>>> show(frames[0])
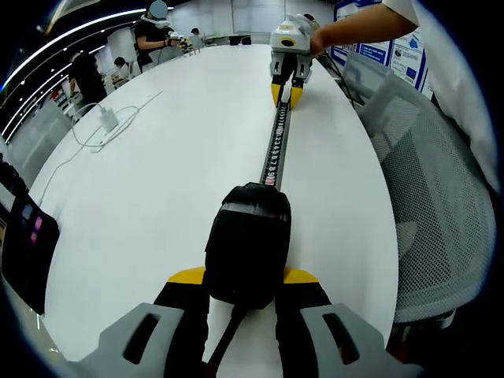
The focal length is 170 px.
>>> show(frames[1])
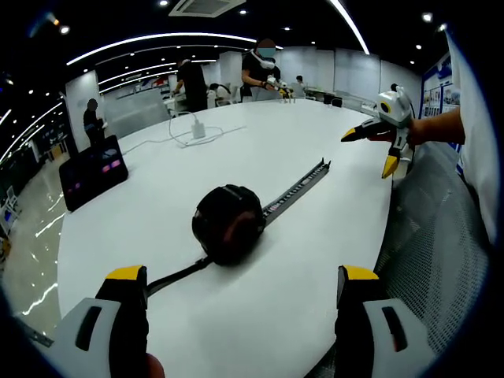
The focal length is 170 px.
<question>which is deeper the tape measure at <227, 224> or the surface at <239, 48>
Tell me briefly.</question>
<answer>The surface at <239, 48>, I'd say.</answer>
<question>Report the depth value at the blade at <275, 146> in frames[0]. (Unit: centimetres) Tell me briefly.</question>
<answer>23.2 centimeters, roughly.</answer>
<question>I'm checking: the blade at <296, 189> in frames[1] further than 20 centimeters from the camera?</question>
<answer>yes</answer>
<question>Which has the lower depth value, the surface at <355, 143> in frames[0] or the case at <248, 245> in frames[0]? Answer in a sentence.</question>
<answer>That would be the case at <248, 245> in frames[0].</answer>
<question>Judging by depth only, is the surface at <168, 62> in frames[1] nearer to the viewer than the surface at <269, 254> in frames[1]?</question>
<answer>no</answer>
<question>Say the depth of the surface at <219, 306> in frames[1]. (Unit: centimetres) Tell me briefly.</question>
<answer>About 15.8 centimeters from the camera.</answer>
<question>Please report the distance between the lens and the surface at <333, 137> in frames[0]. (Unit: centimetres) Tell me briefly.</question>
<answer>Maybe 26.2 centimeters.</answer>
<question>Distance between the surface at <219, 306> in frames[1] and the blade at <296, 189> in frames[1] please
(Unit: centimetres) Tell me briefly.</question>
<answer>Just about 23.8 centimeters.</answer>
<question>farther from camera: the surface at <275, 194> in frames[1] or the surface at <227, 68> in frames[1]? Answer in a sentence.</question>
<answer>That's the surface at <227, 68> in frames[1].</answer>
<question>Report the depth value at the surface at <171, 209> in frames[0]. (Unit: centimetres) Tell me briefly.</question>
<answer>Approximately 19.0 centimeters.</answer>
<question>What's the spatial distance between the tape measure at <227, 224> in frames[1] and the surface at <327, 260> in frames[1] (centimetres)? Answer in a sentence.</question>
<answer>That's roughly 14.8 centimeters.</answer>
